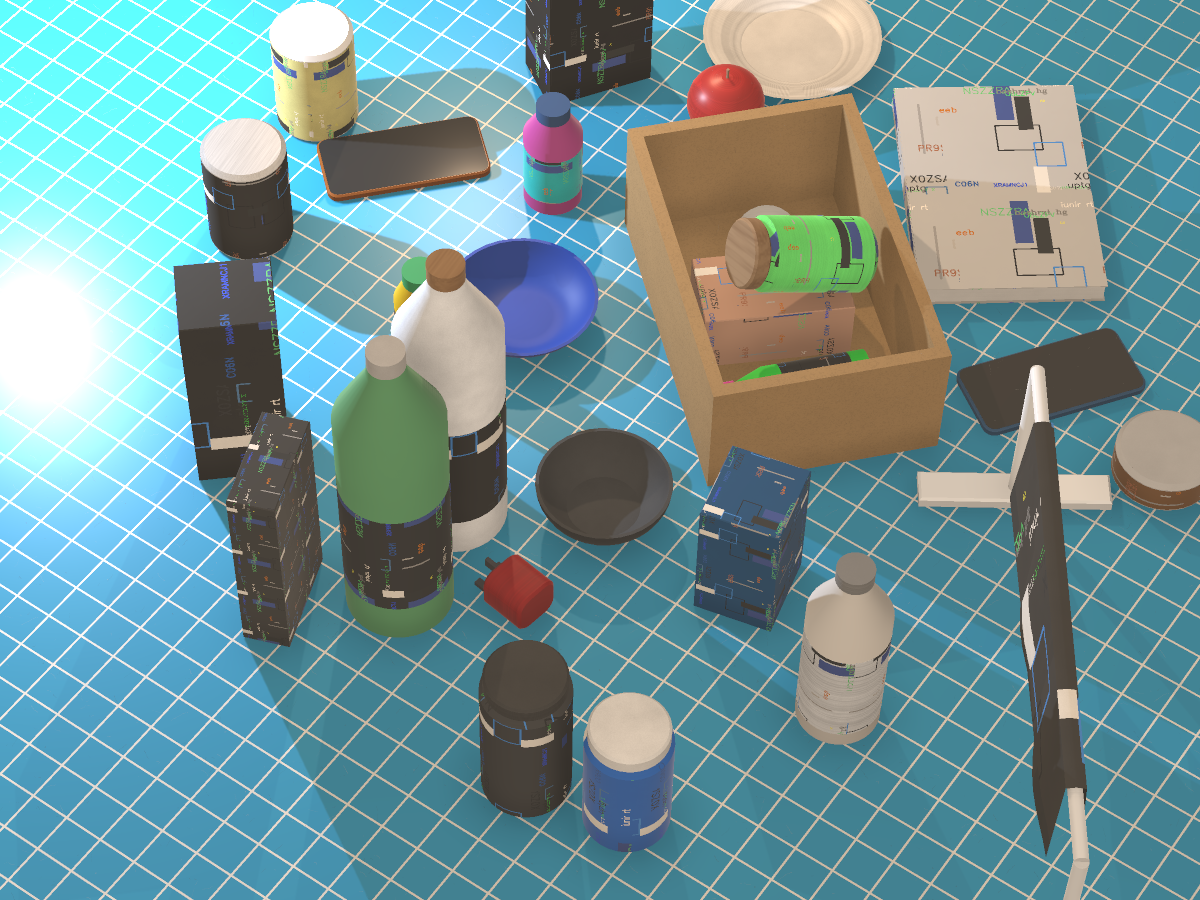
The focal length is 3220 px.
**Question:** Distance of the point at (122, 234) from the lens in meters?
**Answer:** 2.84

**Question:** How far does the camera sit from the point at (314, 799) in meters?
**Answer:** 2.49

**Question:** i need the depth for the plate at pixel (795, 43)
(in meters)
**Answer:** 2.99

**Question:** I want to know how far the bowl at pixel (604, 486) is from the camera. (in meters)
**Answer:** 2.68

